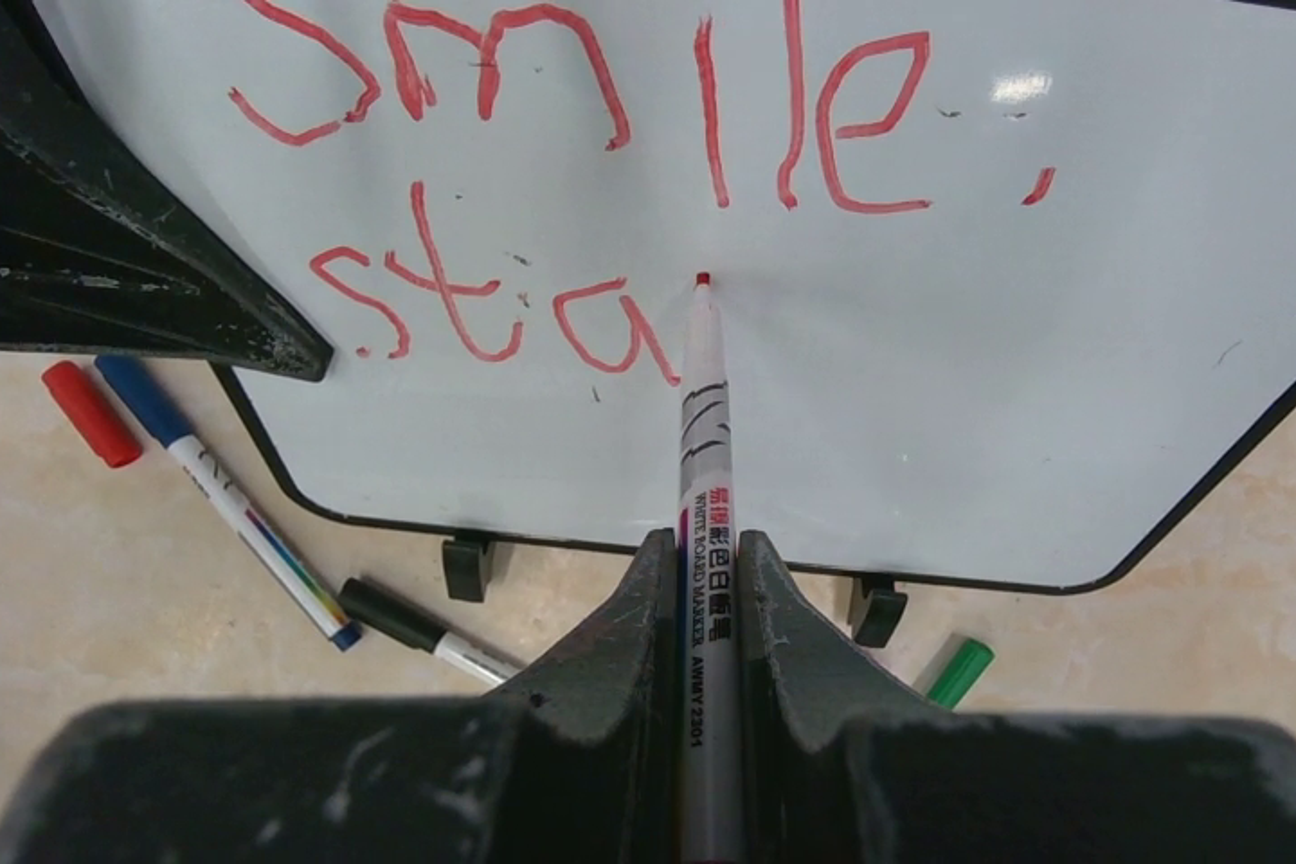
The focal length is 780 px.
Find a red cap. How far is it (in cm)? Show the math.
Pixel: (81, 400)
Opposite edges: (55, 366), (129, 464)
Size in pixels = sqrt((129 - 55)^2 + (464 - 366)^2) = 123 px
Physical size ≈ 4.4 cm
Depth = focal length * physical size / size in pixels = 780 * 4.4 / 123 = 27.9 cm
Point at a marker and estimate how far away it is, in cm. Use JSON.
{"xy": [128, 378], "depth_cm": 28.6}
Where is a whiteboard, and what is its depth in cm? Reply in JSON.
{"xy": [1071, 207], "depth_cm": 16.7}
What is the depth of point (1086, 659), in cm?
31.6
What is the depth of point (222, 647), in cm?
30.0
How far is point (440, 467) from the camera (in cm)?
25.6
